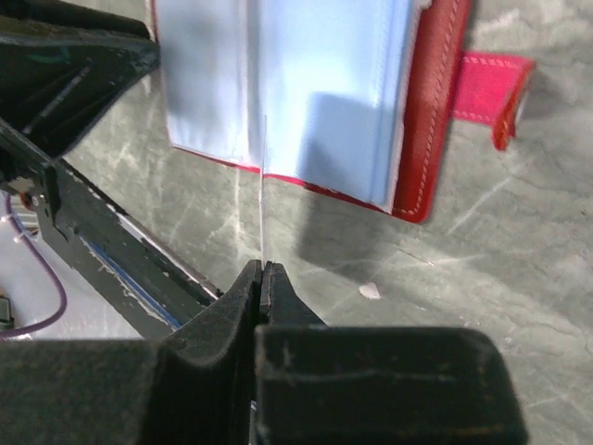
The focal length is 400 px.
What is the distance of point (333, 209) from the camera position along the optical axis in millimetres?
186

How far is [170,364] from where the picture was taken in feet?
0.12

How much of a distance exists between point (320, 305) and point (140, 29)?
17.2 centimetres

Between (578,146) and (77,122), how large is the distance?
211 mm

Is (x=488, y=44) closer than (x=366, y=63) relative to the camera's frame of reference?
Yes

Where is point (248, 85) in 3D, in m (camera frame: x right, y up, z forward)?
(-0.022, 0.062, 0.181)

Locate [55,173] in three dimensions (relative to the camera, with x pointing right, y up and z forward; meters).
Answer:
(-0.224, 0.045, 0.362)

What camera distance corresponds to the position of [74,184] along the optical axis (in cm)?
34.6

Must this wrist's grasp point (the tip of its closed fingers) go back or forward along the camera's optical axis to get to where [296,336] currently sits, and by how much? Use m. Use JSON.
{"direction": "back", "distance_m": 0.115}

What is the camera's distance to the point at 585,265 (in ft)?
0.43

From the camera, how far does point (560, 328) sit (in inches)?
5.68

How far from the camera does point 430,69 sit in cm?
13.6

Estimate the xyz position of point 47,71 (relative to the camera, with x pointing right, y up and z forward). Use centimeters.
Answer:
(-11.1, 6.7, 17.4)

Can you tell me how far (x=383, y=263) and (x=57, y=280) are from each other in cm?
41.1

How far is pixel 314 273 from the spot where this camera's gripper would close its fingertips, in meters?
0.06

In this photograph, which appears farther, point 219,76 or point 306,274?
point 306,274

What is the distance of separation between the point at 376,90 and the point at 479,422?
5.30 inches

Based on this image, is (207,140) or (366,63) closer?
(366,63)

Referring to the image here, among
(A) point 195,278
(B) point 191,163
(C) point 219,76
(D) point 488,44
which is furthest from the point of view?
(A) point 195,278

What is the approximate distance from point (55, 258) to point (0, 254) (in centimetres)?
25.4

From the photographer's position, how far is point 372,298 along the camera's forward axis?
0.19 meters

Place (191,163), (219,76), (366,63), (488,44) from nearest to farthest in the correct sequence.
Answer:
(488,44)
(366,63)
(219,76)
(191,163)

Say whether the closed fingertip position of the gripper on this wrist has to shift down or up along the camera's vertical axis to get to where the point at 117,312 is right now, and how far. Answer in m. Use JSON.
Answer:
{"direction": "down", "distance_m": 0.070}

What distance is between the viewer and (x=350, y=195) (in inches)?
6.74

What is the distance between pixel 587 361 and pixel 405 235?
0.247ft

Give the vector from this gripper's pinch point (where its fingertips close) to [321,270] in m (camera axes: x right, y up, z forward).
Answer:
(0.023, -0.006, 0.056)

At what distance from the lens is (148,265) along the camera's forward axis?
0.32m
